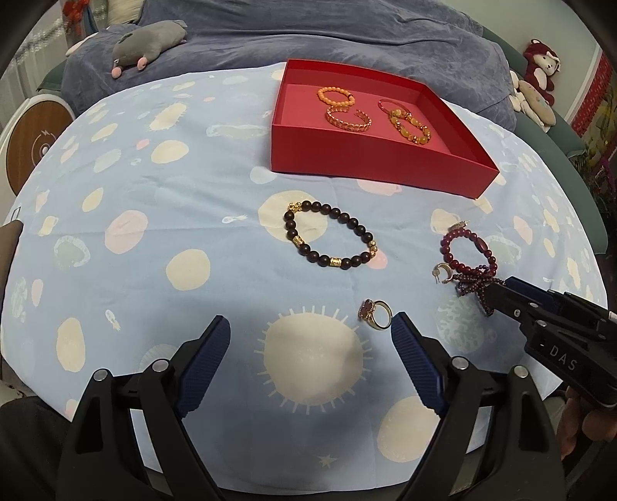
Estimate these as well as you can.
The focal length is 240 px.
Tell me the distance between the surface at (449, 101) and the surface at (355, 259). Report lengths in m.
1.02 metres

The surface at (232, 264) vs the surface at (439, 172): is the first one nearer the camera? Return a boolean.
true

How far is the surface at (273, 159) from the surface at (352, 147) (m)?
0.07 metres

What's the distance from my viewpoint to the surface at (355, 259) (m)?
0.17 metres

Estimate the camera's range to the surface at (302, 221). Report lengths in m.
0.18 metres

